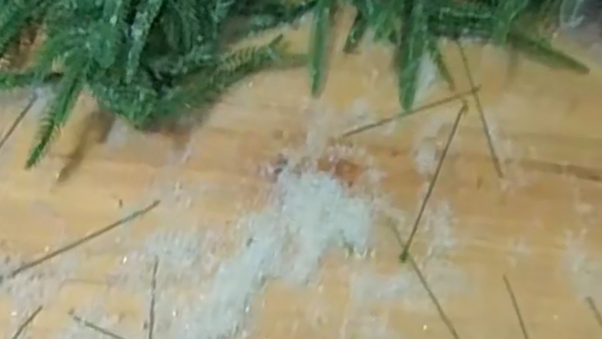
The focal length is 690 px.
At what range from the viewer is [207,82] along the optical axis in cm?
38.5

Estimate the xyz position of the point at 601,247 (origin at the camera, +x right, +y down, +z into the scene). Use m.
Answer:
(0.156, 0.041, 0.361)

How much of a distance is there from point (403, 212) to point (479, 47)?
0.390 feet

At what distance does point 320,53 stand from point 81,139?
0.14 metres

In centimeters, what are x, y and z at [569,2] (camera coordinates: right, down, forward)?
(15.4, -9.6, 39.6)

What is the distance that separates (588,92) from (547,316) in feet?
0.46

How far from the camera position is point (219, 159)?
0.37 m

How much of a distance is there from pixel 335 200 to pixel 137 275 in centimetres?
10.9

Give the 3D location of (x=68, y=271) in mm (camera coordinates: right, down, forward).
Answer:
(-118, 52, 346)

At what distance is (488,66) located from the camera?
40.7 centimetres

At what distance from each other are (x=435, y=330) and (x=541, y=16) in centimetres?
19.7

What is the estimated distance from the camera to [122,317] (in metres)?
0.34

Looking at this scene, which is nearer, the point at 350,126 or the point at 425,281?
the point at 425,281

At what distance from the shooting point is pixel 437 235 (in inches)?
14.19

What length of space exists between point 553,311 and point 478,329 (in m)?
0.04

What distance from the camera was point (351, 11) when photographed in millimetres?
415

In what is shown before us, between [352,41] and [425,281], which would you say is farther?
[352,41]

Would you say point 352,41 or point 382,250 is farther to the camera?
point 352,41

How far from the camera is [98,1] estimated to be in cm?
36.8

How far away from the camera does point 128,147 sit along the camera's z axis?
0.38 meters

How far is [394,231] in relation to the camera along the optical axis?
0.36 meters
